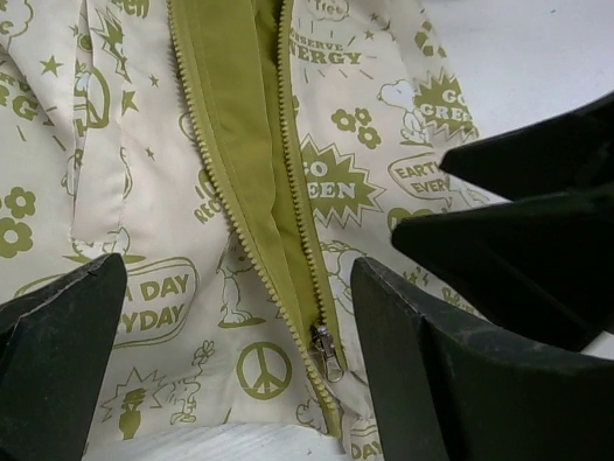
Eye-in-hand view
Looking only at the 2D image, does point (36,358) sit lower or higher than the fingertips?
Lower
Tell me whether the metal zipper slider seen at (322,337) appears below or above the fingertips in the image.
Below
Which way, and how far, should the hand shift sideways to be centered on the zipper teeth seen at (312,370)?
3.4 centimeters to the right
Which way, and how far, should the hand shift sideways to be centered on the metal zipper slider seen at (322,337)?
4.5 centimeters to the right
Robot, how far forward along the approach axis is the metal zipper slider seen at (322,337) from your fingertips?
About 3.0 centimeters
